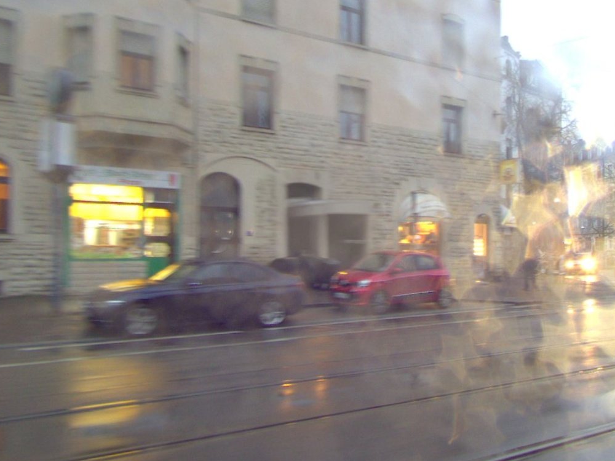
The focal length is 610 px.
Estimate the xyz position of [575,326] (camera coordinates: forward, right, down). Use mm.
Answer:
(11059, 5093, 1748)

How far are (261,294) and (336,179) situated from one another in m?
9.42

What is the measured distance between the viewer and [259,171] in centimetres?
2049

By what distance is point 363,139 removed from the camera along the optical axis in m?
22.6

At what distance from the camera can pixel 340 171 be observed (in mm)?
22063

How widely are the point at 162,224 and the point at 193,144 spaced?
286cm

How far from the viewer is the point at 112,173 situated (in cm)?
1795

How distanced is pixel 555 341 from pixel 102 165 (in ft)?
44.2

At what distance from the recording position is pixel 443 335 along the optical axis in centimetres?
1030

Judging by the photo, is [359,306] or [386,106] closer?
[359,306]

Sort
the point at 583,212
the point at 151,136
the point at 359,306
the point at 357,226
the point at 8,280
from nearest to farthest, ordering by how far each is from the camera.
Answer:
1. the point at 359,306
2. the point at 8,280
3. the point at 151,136
4. the point at 357,226
5. the point at 583,212

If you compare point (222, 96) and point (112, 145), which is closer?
point (112, 145)

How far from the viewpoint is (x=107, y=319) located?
38.3 feet

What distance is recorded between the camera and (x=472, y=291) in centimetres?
1966

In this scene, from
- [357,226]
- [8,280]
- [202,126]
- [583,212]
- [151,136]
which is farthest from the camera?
[583,212]

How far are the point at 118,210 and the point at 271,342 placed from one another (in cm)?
1068

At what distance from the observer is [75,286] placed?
17.5 metres

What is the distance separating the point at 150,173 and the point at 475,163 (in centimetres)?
1372

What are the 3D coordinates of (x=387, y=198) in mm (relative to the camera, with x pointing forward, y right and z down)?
(23070, 3095, -1170)

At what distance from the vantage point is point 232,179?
66.6 ft

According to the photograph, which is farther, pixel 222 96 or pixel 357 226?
pixel 357 226

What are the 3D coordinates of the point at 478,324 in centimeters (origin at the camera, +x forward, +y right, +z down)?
(1141, 330, 175)

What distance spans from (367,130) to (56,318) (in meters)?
13.3
